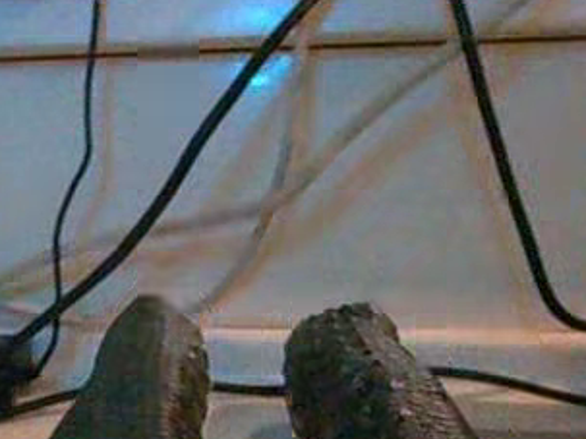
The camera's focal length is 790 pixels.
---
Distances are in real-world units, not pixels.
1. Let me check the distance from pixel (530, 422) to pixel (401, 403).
36.6 centimetres.
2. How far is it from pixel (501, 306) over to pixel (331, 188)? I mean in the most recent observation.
11.4 centimetres.
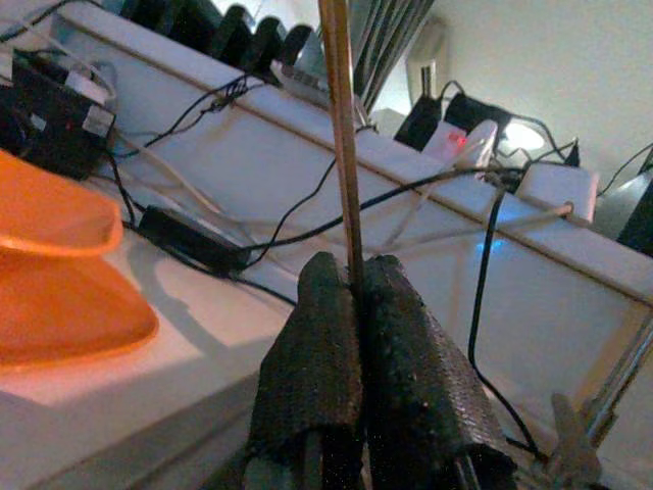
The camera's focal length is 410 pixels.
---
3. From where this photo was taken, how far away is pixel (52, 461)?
14.8 centimetres.
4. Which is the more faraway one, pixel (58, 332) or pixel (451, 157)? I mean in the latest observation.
Pixel (451, 157).
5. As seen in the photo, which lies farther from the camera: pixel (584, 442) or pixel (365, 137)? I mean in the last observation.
Pixel (365, 137).
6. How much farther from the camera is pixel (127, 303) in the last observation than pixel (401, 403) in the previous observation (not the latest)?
16.7 centimetres.
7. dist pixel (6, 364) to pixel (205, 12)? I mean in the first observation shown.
22.2 centimetres.
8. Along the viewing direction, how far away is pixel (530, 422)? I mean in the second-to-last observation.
41.3 centimetres.
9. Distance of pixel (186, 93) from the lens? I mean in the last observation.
57.3 centimetres.
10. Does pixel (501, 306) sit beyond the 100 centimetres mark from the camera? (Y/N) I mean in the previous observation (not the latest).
N.
